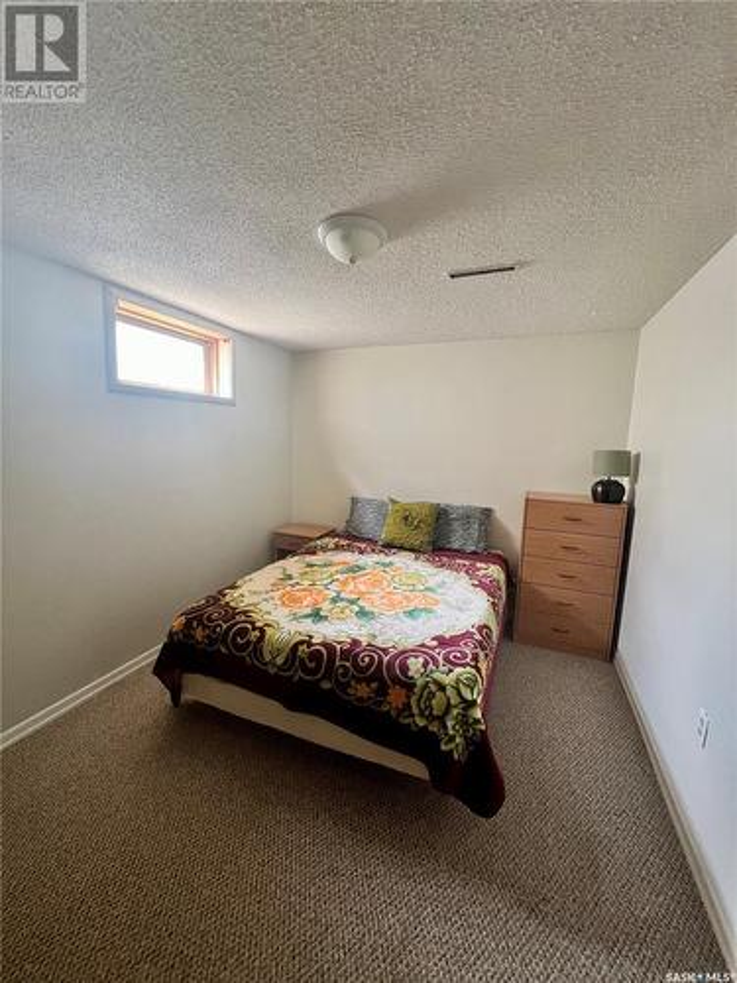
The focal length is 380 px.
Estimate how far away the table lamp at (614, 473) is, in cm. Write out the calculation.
Opposite edges: (611, 449), (611, 504)
True span ≈ 35.9 cm
Apparent span = 504 − 449 = 55 px
Depth = focal length × true span / apparent span = 380 × 35.9 / 55 = 248.0 cm
